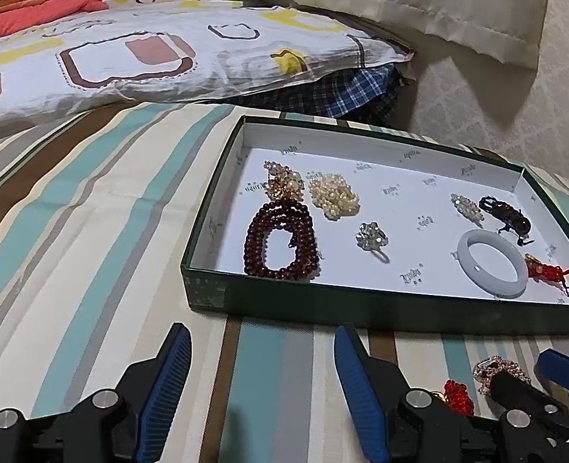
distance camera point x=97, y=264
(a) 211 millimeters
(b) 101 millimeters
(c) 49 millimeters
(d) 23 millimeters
a

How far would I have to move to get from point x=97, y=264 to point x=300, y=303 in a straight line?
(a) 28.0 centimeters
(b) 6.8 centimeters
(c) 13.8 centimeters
c

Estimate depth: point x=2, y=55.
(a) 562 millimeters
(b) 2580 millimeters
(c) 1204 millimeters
a

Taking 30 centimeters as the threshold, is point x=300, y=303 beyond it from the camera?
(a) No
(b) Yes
a

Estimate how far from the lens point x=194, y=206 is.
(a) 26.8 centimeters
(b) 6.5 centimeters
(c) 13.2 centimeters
a

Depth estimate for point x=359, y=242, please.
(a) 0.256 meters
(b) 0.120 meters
a

